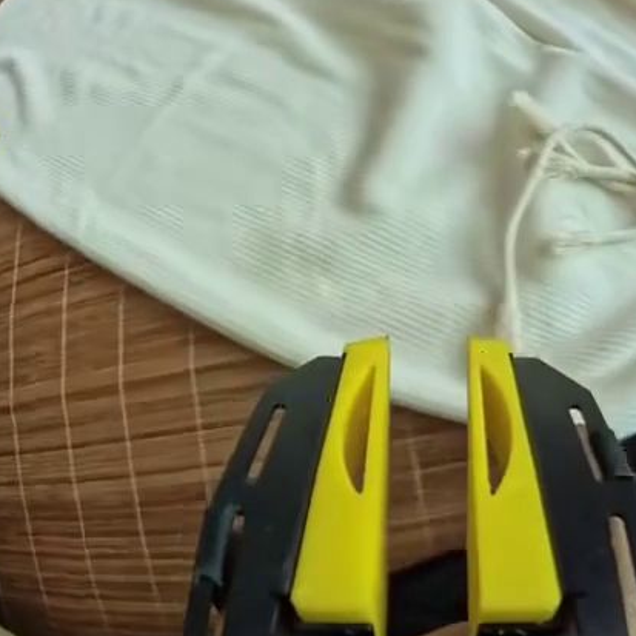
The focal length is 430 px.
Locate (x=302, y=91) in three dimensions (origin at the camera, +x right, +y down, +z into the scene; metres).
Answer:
(-0.019, -0.168, 0.306)

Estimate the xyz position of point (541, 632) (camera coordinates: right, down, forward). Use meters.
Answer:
(0.032, 0.048, 0.049)

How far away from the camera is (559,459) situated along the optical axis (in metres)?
0.07

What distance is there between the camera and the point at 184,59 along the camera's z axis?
344mm

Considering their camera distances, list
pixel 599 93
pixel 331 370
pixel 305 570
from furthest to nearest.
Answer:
1. pixel 599 93
2. pixel 331 370
3. pixel 305 570

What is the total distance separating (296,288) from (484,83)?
195 mm

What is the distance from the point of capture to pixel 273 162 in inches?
11.43

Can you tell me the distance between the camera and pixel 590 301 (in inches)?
8.60

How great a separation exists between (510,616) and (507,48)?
36.3 cm

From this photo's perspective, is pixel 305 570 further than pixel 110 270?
No

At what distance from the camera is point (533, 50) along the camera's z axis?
0.28 m

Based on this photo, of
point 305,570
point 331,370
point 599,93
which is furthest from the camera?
point 599,93

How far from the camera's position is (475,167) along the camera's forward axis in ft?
0.83

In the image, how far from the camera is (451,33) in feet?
0.94

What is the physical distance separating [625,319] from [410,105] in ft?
0.66

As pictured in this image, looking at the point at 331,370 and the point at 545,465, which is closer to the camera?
the point at 545,465

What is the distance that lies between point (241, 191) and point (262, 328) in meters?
0.10

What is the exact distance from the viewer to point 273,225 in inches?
10.81

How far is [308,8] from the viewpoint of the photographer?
0.33 meters

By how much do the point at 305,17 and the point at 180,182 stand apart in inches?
6.82

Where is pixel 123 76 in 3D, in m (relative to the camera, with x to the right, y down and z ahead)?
(-0.187, -0.217, 0.354)

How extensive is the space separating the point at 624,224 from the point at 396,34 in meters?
0.22

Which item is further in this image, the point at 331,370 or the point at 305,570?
the point at 331,370
